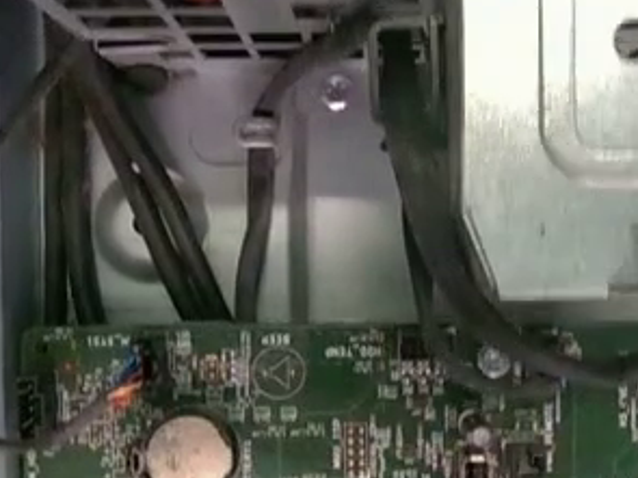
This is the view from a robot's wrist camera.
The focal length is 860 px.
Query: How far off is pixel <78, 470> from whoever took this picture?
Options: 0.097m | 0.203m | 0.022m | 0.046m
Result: 0.203m
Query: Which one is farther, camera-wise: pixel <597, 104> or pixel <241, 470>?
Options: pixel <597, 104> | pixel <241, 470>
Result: pixel <241, 470>
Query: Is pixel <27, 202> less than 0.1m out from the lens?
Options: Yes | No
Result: No
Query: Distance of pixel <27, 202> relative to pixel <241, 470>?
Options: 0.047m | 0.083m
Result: 0.083m
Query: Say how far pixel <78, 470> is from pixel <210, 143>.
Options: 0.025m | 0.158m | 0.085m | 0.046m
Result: 0.085m
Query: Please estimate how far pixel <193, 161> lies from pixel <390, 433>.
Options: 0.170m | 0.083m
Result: 0.083m
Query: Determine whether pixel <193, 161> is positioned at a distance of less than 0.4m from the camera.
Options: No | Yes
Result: Yes
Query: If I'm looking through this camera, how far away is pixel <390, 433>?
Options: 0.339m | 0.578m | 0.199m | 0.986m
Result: 0.199m
